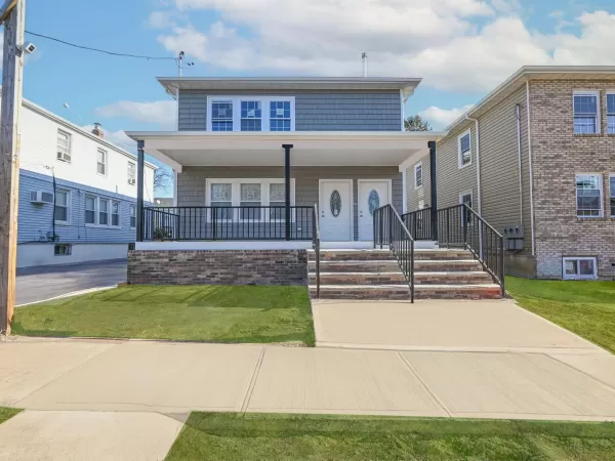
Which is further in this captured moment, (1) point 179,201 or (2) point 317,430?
(1) point 179,201

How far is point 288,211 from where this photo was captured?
9.84m

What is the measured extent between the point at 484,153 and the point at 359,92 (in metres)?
5.36

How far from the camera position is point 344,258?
8.46 meters

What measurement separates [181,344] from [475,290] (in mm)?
5116

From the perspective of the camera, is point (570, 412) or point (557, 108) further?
point (557, 108)

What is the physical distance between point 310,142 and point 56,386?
788 centimetres

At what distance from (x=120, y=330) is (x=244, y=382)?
101 inches

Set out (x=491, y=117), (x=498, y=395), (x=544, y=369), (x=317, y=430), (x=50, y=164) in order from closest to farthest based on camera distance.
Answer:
1. (x=317, y=430)
2. (x=498, y=395)
3. (x=544, y=369)
4. (x=491, y=117)
5. (x=50, y=164)

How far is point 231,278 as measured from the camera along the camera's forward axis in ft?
30.6

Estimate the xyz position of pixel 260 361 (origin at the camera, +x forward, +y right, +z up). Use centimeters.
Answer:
(408, -47, -131)

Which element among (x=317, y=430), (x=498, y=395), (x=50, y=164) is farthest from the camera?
(x=50, y=164)

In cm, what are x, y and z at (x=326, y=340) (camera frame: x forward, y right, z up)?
(480, 23, -131)

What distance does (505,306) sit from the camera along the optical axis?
661 cm

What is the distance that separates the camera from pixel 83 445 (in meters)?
2.46

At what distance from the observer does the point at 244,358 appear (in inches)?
164

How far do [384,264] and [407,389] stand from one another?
4.78 metres

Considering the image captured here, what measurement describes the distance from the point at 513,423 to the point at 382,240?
793 centimetres

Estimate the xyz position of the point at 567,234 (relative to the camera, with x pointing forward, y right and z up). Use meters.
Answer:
(11.56, 7.51, -0.10)

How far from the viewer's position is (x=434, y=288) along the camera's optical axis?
23.7 ft

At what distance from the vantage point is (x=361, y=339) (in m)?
4.88

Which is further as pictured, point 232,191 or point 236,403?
point 232,191

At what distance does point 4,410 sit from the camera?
2.97 m
